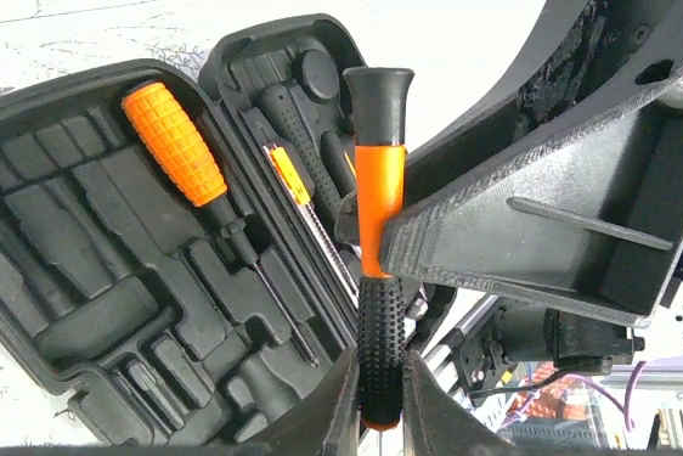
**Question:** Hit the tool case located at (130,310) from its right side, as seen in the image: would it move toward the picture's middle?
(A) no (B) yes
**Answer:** A

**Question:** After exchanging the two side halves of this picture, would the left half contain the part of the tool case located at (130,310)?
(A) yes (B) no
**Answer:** B

